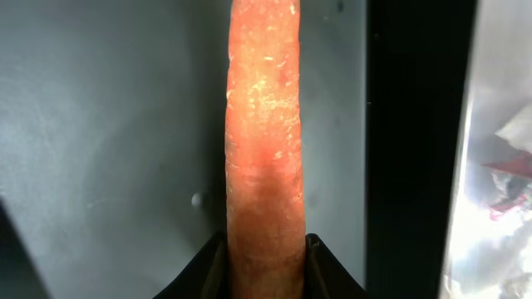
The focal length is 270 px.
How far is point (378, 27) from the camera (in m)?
0.119
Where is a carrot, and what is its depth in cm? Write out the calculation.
Pixel: (263, 124)
Edges: (226, 150), (300, 148)
Size in pixels = sqrt((300 - 226)^2 + (150 - 148)^2) = 74 px
True size ≈ 2.2 cm
Distance from the camera = focal length * true size / size in pixels = 270 * 2.2 / 74 = 8.0 cm
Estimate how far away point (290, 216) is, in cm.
7.9
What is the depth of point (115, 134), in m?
0.098
